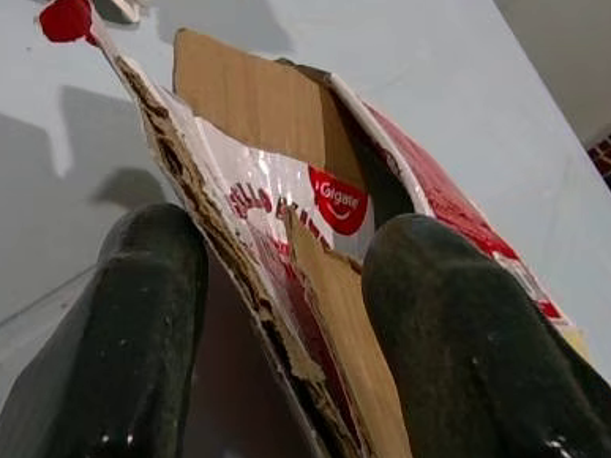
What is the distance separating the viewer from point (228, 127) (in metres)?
0.157

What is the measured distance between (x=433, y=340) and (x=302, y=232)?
0.266 feet

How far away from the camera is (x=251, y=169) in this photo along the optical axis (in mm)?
154

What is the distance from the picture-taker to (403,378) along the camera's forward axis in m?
0.089

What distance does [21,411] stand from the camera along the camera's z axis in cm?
6.1

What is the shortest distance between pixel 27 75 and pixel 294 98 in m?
0.075

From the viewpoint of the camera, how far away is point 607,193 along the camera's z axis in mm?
451

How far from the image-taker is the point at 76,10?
9.9 cm

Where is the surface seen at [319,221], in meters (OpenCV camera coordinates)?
(0.003, -0.002, 0.168)

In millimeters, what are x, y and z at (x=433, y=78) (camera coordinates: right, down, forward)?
(72, -86, 369)

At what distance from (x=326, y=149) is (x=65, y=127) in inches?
2.87

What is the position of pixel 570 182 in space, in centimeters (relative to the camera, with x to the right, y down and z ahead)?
(16.3, -3.0, 41.3)

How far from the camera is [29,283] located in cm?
12.2

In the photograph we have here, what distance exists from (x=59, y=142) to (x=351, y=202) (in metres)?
0.081

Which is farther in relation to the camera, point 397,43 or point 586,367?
point 397,43

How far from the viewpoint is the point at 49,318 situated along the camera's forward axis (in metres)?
0.121

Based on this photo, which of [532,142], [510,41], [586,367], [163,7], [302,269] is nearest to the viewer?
[586,367]

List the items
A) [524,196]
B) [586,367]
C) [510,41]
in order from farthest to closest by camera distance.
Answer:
[510,41] > [524,196] > [586,367]

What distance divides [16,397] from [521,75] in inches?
20.34

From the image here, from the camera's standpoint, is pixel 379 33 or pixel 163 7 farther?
pixel 379 33

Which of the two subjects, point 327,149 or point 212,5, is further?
point 212,5

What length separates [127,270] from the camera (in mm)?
73

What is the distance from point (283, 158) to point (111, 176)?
0.045 metres
